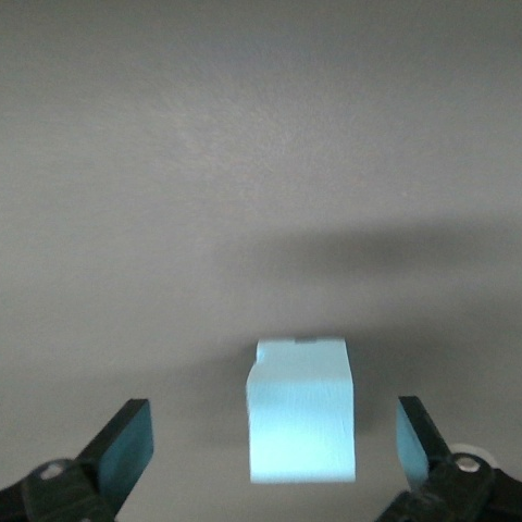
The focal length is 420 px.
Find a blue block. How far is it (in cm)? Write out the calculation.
Location: (301, 411)
Endpoints: (299, 341), (301, 480)
Span in pixels = sqrt((301 - 299)^2 + (480 - 341)^2) = 139 px
Real span: about 8.1 cm
Depth = focal length * real span / span in pixels = 420 * 8.1 / 139 = 24.5 cm
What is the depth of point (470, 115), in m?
0.26
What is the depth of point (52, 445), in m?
0.29
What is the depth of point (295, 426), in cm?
22.7
